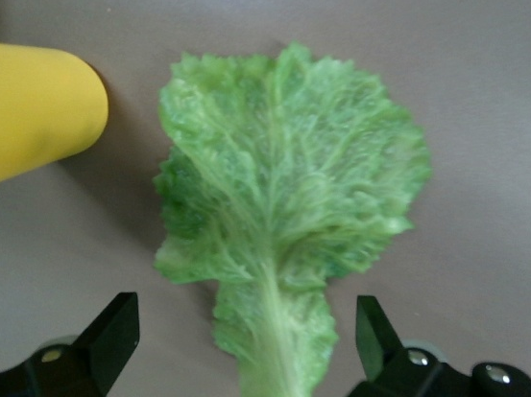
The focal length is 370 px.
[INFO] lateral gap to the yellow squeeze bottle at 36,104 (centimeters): left: 7
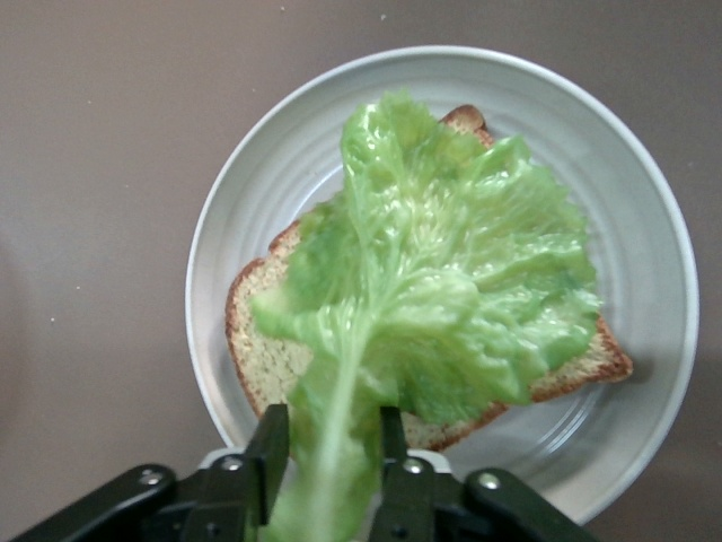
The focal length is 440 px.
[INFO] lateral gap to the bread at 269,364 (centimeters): left: 3
